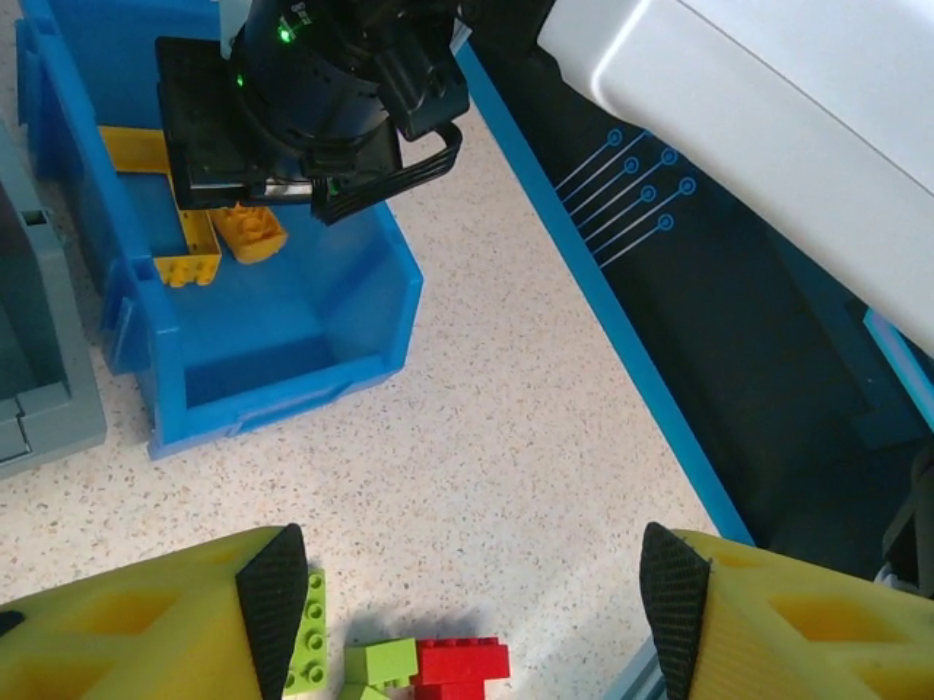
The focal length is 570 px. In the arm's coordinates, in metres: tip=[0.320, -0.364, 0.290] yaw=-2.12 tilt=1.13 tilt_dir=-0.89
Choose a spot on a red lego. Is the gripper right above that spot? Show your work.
Red lego: at (475, 659)
Going straight down, the gripper lands at: (162, 645)
Offset right in the picture ~ 0.172 m
Offset up in the picture ~ -0.001 m
Picture right, in the arm's axes = (cos(yaw), sin(yaw)) = (cos(-2.12), sin(-2.12)) = (-0.522, -0.853)
Picture up, in the arm's axes = (-sin(yaw), cos(yaw)) = (0.853, -0.522)
Move = offset right * picture right + offset up * picture up = 0.172 * (-0.522, -0.853) + (-0.001) * (0.853, -0.522) = (-0.091, -0.146) m
Target = tip + move = (0.320, -0.364) + (-0.091, -0.146) = (0.229, -0.510) m
Distance to move = sqrt((-0.091)**2 + (-0.146)**2) = 0.172 m
Lined up (within 0.02 m)? 0.172 >= 0.02, so no
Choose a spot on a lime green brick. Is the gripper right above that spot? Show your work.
Lime green brick: at (381, 664)
Going straight down, the gripper lands at: (162, 645)
Offset right in the picture ~ 0.110 m
Offset up in the picture ~ -0.005 m
Picture right, in the arm's axes = (cos(yaw), sin(yaw)) = (cos(-2.12), sin(-2.12)) = (-0.522, -0.853)
Picture up, in the arm's axes = (-sin(yaw), cos(yaw)) = (0.853, -0.522)
Move = offset right * picture right + offset up * picture up = 0.110 * (-0.522, -0.853) + (-0.005) * (0.853, -0.522) = (-0.062, -0.091) m
Target = tip + move = (0.320, -0.364) + (-0.062, -0.091) = (0.258, -0.455) m
Distance to move = sqrt((-0.062)**2 + (-0.091)**2) = 0.110 m
Lined up (within 0.02 m)? 0.110 >= 0.02, so no
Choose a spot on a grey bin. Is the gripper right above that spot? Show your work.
Grey bin: at (50, 401)
Going straight down, the gripper lands at: (162, 645)
Offset right in the picture ~ -0.081 m
Offset up in the picture ~ 0.089 m
Picture right, in the arm's axes = (cos(yaw), sin(yaw)) = (cos(-2.12), sin(-2.12)) = (-0.522, -0.853)
Picture up, in the arm's axes = (-sin(yaw), cos(yaw)) = (0.853, -0.522)
Move = offset right * picture right + offset up * picture up = -0.081 * (-0.522, -0.853) + 0.089 * (0.853, -0.522) = (0.118, 0.023) m
Target = tip + move = (0.320, -0.364) + (0.118, 0.023) = (0.438, -0.341) m
Distance to move = sqrt(0.118**2 + 0.023**2) = 0.120 m
Lined up (within 0.02 m)? 0.120 >= 0.02, so no
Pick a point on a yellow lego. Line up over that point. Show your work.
Yellow lego: at (251, 229)
Going straight down, the gripper lands at: (162, 645)
Offset right in the picture ~ -0.019 m, after correcting for the viewing angle (in raw pixels, the point is right of the landing spot)
Offset up in the picture ~ 0.239 m
Picture right, in the arm's axes = (cos(yaw), sin(yaw)) = (cos(-2.12), sin(-2.12)) = (-0.522, -0.853)
Picture up, in the arm's axes = (-sin(yaw), cos(yaw)) = (0.853, -0.522)
Move = offset right * picture right + offset up * picture up = -0.019 * (-0.522, -0.853) + 0.239 * (0.853, -0.522) = (0.214, -0.109) m
Target = tip + move = (0.320, -0.364) + (0.214, -0.109) = (0.534, -0.473) m
Distance to move = sqrt(0.214**2 + (-0.109)**2) = 0.240 m
Already lined up (within 0.02 m)? 0.240 >= 0.02, so no
